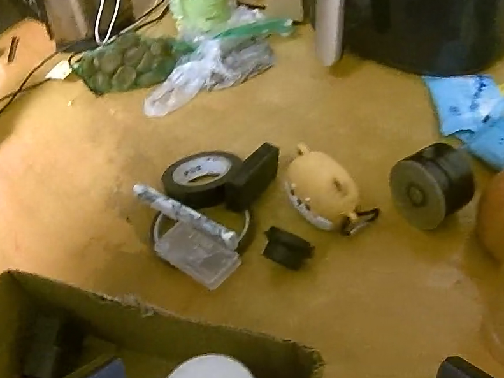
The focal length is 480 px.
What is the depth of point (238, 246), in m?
0.373
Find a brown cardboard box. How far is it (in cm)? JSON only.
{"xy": [155, 329], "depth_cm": 28.3}
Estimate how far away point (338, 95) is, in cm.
51.1
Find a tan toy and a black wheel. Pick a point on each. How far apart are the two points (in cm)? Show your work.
Tan toy: at (324, 189), depth ~ 34.9 cm
Black wheel: at (429, 185), depth ~ 33.9 cm
Offset in the image plane ~ 7.7 cm
Depth offset = 34.9 - 33.9 = 1.0 cm
Distance = sqrt(offset in the image plane**2 + depth offset**2) = sqrt(7.7**2 + 1.0**2) = 7.8 cm
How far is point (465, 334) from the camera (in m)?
0.311
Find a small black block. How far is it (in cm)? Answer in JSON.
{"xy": [254, 176], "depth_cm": 38.7}
